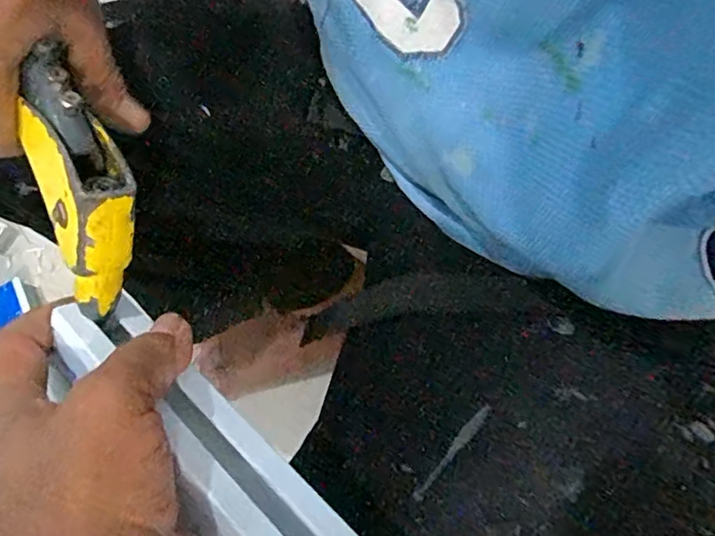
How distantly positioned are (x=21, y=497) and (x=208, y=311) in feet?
0.726

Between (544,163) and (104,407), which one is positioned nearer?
(104,407)

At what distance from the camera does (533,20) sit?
0.643 feet

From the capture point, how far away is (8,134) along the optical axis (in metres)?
0.268

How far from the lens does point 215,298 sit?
40.1 cm

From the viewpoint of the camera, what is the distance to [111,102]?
0.944ft

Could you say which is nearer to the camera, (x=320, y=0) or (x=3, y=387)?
(x=3, y=387)

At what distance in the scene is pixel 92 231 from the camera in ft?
0.737

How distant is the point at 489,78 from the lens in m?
0.226

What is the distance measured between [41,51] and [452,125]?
0.611 feet

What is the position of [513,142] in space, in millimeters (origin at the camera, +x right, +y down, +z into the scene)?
(56, -47, 228)

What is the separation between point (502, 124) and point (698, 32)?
0.080 metres

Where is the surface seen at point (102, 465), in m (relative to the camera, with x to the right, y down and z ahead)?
(-0.081, 0.062, 0.186)

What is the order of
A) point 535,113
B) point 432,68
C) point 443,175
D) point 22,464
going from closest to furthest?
point 22,464, point 535,113, point 432,68, point 443,175

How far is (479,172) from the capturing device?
0.818 ft

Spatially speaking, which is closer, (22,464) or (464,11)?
(22,464)

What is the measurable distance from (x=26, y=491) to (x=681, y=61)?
0.223m

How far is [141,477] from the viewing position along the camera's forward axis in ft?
0.625

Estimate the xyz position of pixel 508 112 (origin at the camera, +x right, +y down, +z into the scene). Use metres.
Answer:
(0.054, -0.058, 0.224)

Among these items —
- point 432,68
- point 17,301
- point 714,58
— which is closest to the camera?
point 714,58

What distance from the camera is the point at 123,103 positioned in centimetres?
29.2

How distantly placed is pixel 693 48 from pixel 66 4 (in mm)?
244

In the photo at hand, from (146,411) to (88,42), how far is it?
0.186m
